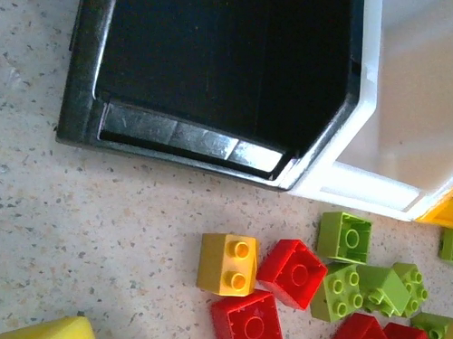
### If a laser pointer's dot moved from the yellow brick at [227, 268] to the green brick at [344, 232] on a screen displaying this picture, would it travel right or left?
right

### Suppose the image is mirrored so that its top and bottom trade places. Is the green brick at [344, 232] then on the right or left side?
right

